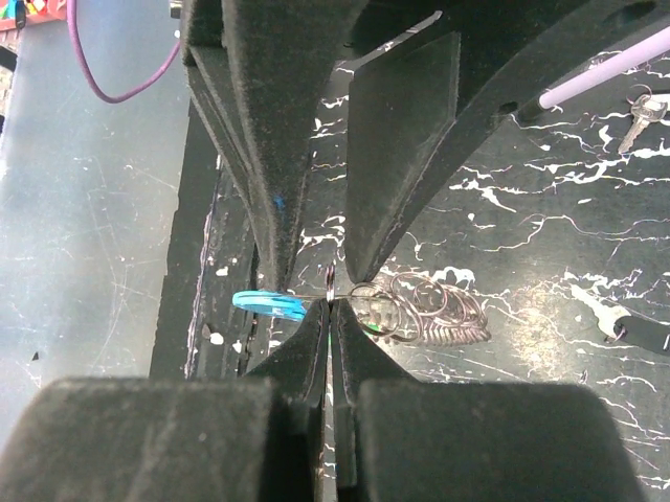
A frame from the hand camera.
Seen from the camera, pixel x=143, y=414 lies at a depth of 1.3 in.
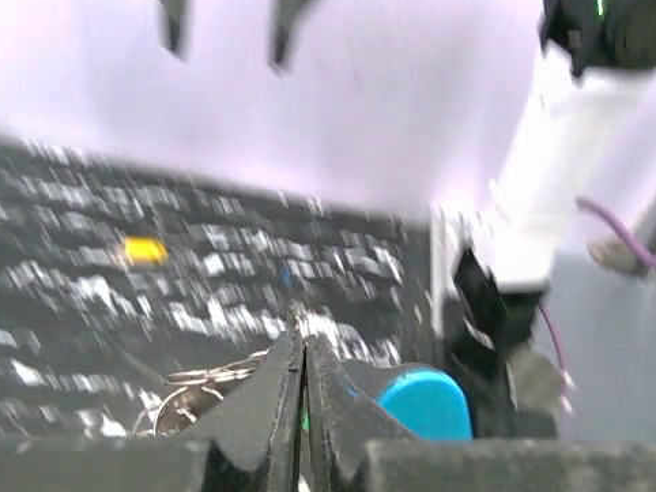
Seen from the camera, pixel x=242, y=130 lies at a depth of 30.5 in.
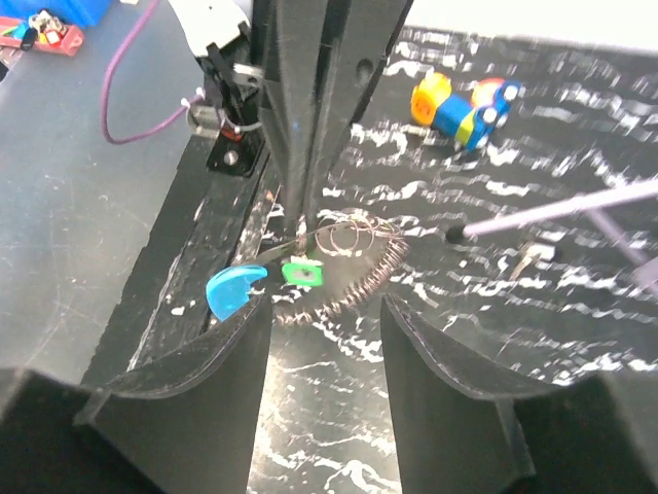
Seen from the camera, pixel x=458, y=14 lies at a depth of 26.3 in.
